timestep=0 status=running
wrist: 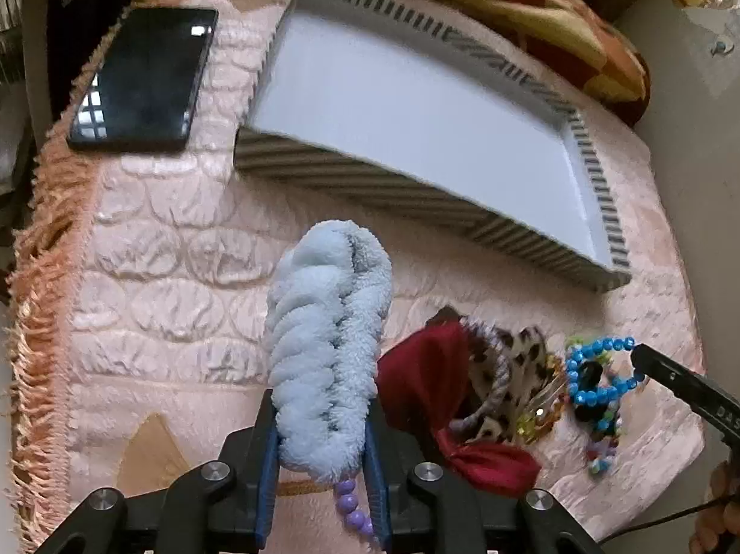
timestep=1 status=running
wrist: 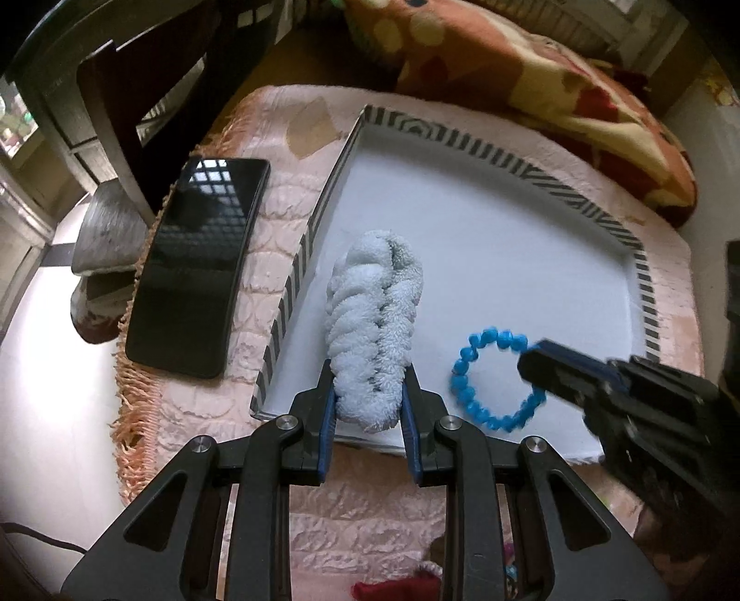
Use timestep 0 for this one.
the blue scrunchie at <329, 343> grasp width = 35 mm
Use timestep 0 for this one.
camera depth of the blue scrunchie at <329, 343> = 108 mm
